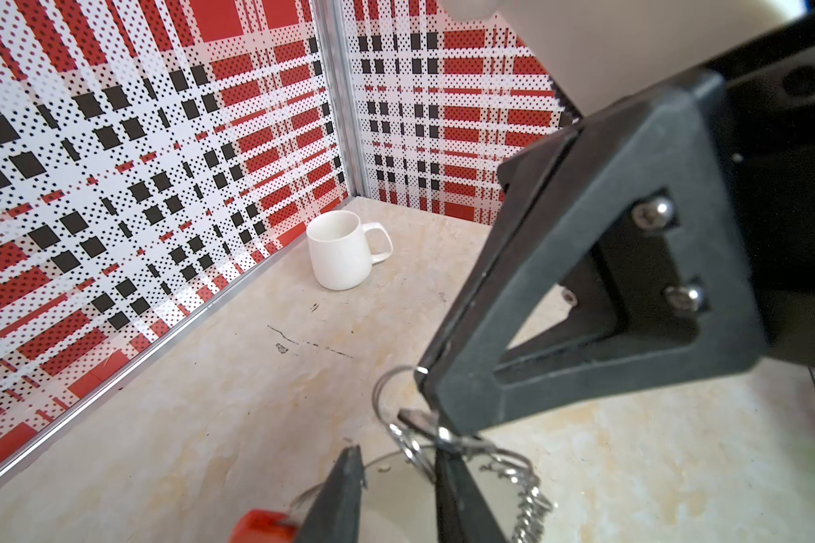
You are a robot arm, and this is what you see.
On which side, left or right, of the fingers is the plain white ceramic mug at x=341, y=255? Left
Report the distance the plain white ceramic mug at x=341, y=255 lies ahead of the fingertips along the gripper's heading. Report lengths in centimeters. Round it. Around 37 centimeters
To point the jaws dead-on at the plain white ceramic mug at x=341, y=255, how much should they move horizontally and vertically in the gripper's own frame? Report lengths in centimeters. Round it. Left by 8 centimeters, down by 9 centimeters
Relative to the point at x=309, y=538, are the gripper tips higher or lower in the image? Higher
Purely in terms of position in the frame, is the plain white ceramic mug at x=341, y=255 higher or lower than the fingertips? Higher
